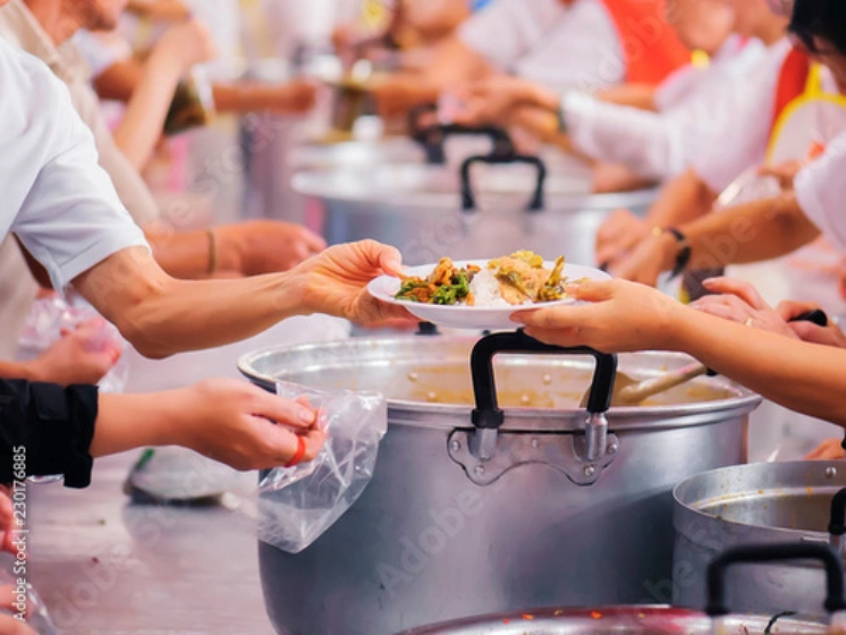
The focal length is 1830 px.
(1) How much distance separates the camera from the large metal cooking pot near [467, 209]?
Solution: roughly 8.5 ft
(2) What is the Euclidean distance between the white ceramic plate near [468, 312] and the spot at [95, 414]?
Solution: roughly 1.1 ft
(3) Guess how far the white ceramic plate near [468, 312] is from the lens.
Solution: roughly 5.1 ft
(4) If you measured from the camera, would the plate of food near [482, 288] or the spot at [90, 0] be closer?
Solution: the plate of food near [482, 288]
